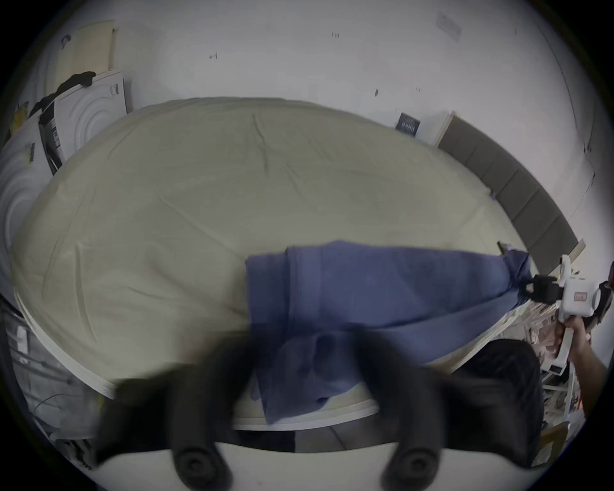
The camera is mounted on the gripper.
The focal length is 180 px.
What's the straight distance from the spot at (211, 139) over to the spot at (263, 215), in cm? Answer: I'd say 27.1 centimeters.
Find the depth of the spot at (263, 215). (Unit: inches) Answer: It's about 8.5 inches away.
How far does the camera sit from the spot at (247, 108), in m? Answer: I'd say 0.517 meters.
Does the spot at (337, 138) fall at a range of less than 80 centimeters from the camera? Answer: yes
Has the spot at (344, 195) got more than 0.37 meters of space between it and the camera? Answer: no
